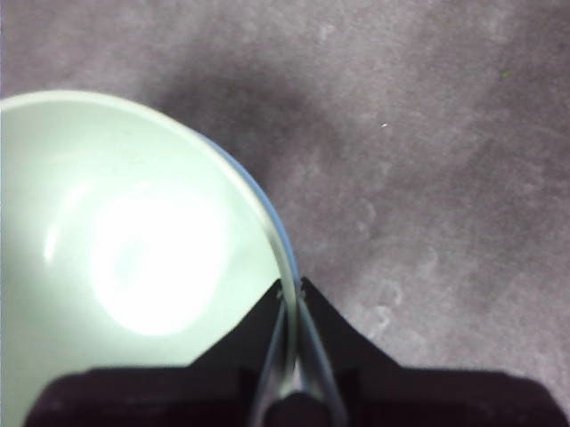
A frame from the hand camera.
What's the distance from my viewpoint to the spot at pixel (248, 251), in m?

Maybe 0.15m.

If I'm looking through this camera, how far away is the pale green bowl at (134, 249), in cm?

It's about 17cm away.

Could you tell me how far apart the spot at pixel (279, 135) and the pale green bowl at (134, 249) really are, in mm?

80mm or so.

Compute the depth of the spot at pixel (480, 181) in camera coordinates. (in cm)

Its depth is about 18cm.

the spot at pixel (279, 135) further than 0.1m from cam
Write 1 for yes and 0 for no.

1

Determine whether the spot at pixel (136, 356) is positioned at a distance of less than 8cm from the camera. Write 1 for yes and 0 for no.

0

